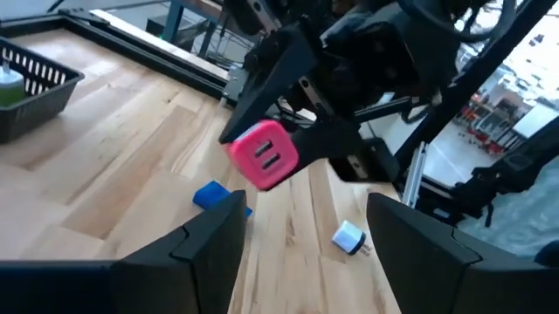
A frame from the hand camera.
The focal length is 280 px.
If this scene were split into depth-ordered layers for compositing, would the layer for the blue block at pixel (x=212, y=193) sit above the layer for the pink charger block at pixel (x=263, y=153)?
No
If the two were slid sideways, each keeping its distance from the camera, until they overlapped in the picture, which of the pink charger block at pixel (x=263, y=153) or the blue block at pixel (x=212, y=193) would be partly hidden?
The blue block
